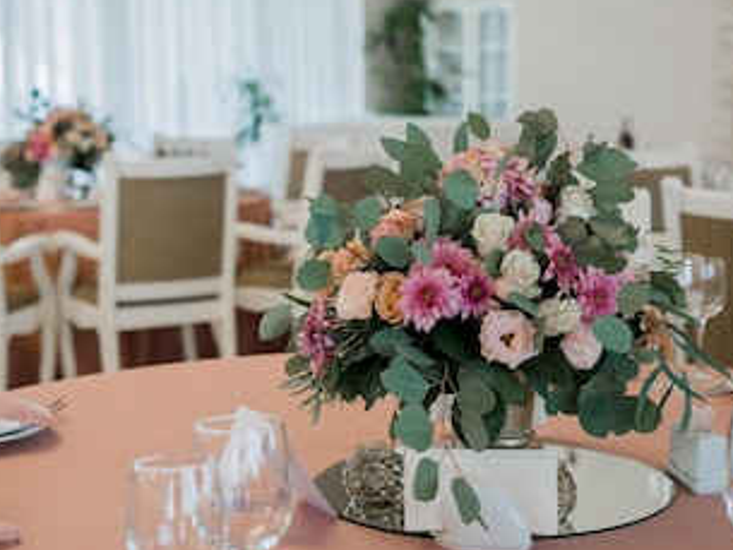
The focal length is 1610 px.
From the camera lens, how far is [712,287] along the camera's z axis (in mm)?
2277

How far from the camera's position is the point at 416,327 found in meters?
1.65

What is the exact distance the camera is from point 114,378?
2559 millimetres

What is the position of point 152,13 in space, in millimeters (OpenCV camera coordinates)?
(-1355, -1663, 10291)

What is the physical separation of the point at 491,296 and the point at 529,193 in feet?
0.46

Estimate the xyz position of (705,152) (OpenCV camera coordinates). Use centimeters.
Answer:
(173, -63, 813)

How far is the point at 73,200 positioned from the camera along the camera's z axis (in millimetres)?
6507

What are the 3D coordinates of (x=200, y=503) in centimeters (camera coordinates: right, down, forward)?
(-13, 17, 123)

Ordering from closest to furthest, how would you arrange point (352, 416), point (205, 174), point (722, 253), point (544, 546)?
1. point (544, 546)
2. point (352, 416)
3. point (722, 253)
4. point (205, 174)

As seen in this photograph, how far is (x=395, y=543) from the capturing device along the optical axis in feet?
5.55

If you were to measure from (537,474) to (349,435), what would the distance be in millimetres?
561

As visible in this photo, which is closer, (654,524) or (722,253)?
(654,524)

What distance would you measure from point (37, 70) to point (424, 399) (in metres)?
8.40

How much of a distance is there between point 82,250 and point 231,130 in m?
5.19

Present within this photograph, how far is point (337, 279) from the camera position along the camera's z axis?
1738mm

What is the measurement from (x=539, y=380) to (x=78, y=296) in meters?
4.34

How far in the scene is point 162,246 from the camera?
18.4 ft

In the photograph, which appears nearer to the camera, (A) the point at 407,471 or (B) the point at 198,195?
(A) the point at 407,471

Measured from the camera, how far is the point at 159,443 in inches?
84.0

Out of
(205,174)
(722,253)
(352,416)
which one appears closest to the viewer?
(352,416)

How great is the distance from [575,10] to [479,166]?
23.4 ft

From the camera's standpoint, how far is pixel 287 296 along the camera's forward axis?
6.11 feet

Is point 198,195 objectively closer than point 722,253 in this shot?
No
